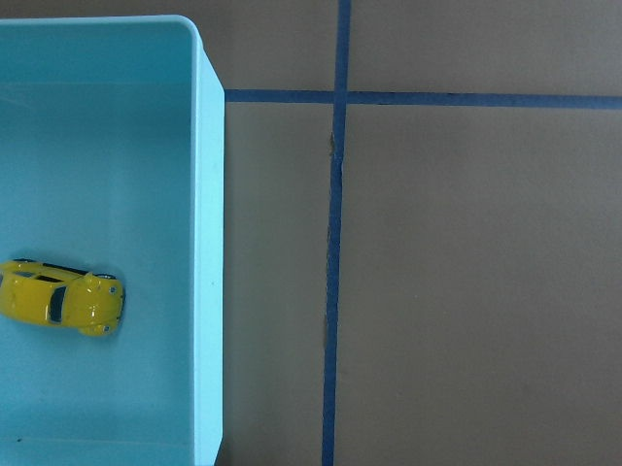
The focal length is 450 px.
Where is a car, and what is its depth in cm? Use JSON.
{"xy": [42, 293], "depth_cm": 34.6}
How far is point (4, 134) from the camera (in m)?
0.379
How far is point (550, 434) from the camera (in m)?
0.377
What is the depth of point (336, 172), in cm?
37.4
